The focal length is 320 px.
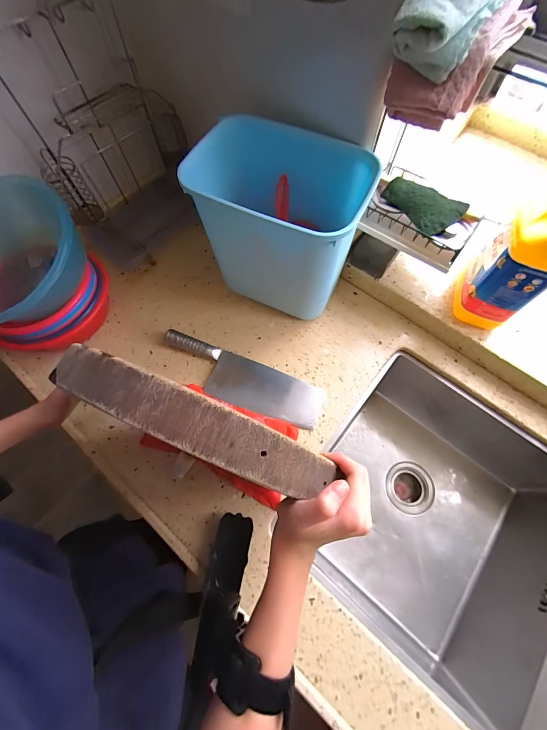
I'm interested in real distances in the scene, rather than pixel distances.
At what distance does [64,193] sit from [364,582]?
969mm

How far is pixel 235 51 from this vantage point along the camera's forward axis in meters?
0.540

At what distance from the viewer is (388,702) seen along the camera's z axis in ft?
1.460

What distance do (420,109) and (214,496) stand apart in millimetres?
614

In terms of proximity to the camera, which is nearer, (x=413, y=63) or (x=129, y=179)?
(x=413, y=63)

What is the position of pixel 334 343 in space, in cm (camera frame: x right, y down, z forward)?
(12.5, -4.6, 63.6)

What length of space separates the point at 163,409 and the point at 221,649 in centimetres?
23.4

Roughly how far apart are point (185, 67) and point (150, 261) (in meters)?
0.445

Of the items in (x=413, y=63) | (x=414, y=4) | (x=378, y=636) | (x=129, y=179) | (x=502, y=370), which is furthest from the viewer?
(x=129, y=179)

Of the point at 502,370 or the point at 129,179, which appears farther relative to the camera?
the point at 129,179

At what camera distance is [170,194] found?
76.8 cm

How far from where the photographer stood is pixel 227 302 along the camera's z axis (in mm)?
678

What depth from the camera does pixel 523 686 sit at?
48.2 centimetres

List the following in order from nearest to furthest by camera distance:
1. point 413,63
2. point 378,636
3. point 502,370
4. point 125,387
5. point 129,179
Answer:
point 125,387 → point 413,63 → point 378,636 → point 502,370 → point 129,179

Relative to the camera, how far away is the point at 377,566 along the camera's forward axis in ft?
2.260

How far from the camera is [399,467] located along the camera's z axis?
768mm

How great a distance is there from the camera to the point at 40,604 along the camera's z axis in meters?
0.259

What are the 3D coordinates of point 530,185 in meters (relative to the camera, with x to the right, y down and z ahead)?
(0.678, -0.473, 0.775)

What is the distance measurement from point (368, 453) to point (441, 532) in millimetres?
223

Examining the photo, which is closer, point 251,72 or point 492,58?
point 492,58

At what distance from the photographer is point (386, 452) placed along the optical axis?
0.780 metres

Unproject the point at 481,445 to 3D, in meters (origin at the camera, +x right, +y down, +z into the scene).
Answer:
(0.491, 0.187, 0.740)

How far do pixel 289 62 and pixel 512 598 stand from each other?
3.441 feet
